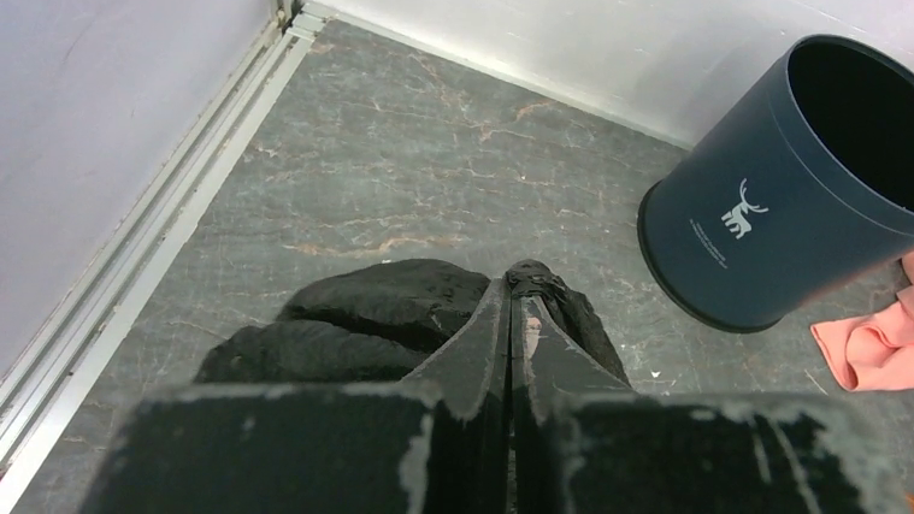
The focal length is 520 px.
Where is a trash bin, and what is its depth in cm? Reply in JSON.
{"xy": [835, 173], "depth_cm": 42.1}
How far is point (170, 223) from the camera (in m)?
0.504
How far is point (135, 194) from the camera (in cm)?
52.8
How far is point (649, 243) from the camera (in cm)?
63.7
